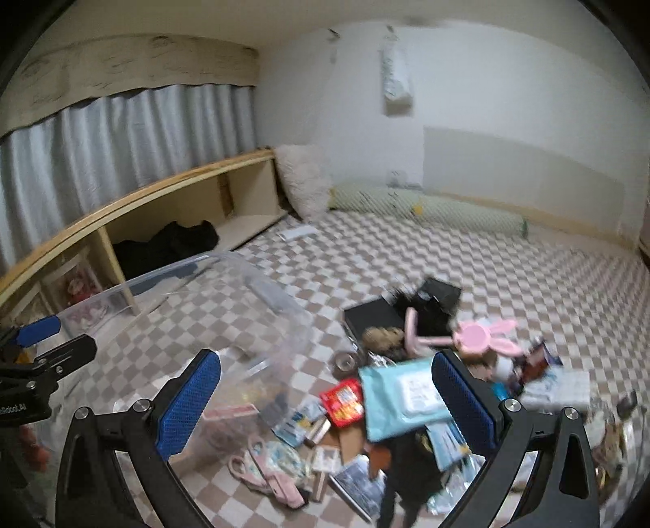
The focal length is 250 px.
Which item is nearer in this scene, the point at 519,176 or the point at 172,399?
the point at 172,399

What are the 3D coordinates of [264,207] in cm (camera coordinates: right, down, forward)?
(-27.1, -30.9, 103.0)

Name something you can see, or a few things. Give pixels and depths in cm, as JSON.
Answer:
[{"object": "container", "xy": [163, 276], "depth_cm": 34.8}, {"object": "red packet", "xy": [345, 402], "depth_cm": 33.4}, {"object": "pink bunny toy", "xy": [484, 337], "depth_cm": 38.2}]

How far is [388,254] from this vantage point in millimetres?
787

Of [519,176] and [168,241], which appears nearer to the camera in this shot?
[168,241]

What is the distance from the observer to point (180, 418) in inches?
2.61

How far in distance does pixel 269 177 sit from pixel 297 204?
0.538ft

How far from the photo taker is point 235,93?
3.102ft

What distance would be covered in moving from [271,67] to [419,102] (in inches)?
31.00

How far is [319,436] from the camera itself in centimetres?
31.3

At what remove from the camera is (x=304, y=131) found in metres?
1.112

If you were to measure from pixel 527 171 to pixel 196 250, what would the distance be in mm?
1358

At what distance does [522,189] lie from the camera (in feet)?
2.710

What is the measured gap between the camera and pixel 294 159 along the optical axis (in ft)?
2.962

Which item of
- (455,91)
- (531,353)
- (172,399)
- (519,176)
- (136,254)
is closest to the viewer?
(172,399)

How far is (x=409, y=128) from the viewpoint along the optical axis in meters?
0.922

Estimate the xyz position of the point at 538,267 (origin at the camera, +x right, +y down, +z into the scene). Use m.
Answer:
(0.728, -0.040, 0.641)

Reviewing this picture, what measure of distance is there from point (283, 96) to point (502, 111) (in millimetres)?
1057
